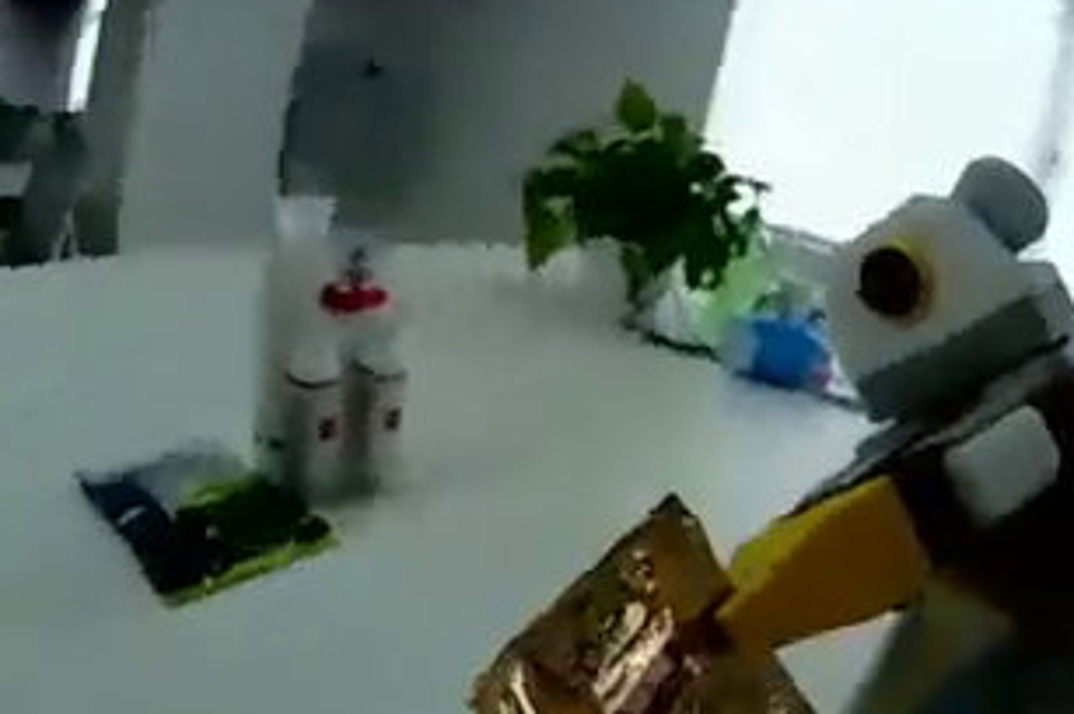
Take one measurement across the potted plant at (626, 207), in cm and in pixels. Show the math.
Physical size ≈ 35.3 cm
Opposite edges: (554, 144), (715, 285)
Size in pixels = √((715 − 554)² + (285 − 144)²) = 214 px
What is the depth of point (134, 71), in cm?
199.0
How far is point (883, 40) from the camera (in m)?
2.034
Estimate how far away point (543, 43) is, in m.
2.591
